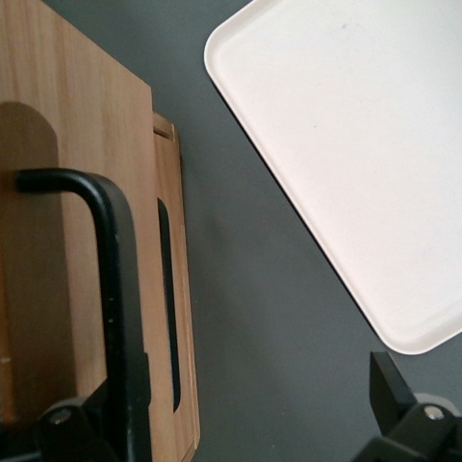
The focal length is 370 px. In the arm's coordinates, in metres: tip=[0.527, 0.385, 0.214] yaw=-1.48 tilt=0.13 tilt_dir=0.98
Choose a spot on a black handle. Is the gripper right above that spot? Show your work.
Black handle: at (126, 411)
Spot straight below the gripper: (295, 273)
Offset right in the picture ≈ -0.034 m
Offset up in the picture ≈ -0.002 m
Picture right, in the arm's axes = (cos(yaw), sin(yaw)) = (cos(-1.48), sin(-1.48)) = (0.091, -0.996)
Picture up, in the arm's axes = (-sin(yaw), cos(yaw)) = (0.996, 0.091)
Move = offset right × picture right + offset up × picture up = -0.034 × (0.091, -0.996) + (-0.002) × (0.996, 0.091) = (-0.005, 0.034) m
Goal = tip + move = (0.527, 0.385) + (-0.005, 0.034) = (0.522, 0.419) m
Distance to move = √((-0.005)² + 0.034²) = 0.034 m
Lined up (within 0.02 m)? 0.034 ≥ 0.02, so no
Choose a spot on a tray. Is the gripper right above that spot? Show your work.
Tray: at (415, 125)
Spot straight below the gripper: (295, 273)
Offset right in the picture ≈ 0.119 m
Offset up in the picture ≈ 0.145 m
Picture right, in the arm's axes = (cos(yaw), sin(yaw)) = (cos(-1.48), sin(-1.48)) = (0.091, -0.996)
Picture up, in the arm's axes = (-sin(yaw), cos(yaw)) = (0.996, 0.091)
Move = offset right × picture right + offset up × picture up = 0.119 × (0.091, -0.996) + 0.145 × (0.996, 0.091) = (0.155, -0.105) m
Goal = tip + move = (0.527, 0.385) + (0.155, -0.105) = (0.682, 0.280) m
Distance to move = √(0.155² + (-0.105)²) = 0.187 m
Lined up (within 0.02 m)? 0.187 ≥ 0.02, so no
